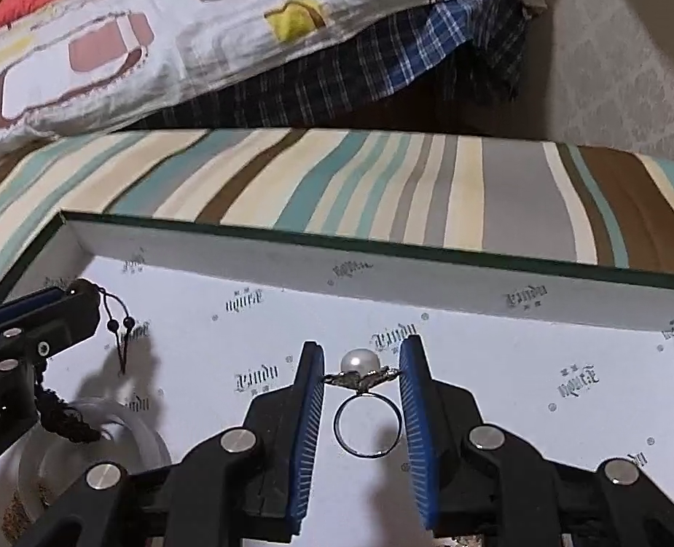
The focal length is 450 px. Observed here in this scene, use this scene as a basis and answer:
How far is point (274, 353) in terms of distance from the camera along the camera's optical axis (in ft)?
0.607

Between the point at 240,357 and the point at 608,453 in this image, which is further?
the point at 240,357

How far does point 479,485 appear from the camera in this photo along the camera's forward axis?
71 mm

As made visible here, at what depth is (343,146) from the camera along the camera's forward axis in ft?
1.033

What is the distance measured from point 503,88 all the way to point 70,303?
88.6 centimetres

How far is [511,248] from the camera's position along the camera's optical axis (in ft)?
0.635

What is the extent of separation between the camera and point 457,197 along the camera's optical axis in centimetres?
22.4

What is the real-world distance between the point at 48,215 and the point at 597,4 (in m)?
0.818

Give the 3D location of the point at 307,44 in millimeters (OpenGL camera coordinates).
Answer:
(-44, 311, -551)

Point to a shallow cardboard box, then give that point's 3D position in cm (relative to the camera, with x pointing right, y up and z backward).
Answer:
(518, 277), at (7.0, -0.2, -16.2)

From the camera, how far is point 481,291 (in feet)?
0.567

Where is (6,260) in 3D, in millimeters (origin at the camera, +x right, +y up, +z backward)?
(-243, 5, -261)

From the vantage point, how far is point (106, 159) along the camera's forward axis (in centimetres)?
34.6

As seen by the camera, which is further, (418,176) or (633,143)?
(633,143)

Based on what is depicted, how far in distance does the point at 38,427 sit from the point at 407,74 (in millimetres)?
647

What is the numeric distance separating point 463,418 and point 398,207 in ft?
0.493

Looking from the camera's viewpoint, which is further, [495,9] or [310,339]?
[495,9]

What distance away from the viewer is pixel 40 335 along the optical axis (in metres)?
0.130

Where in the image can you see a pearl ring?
(362, 406)
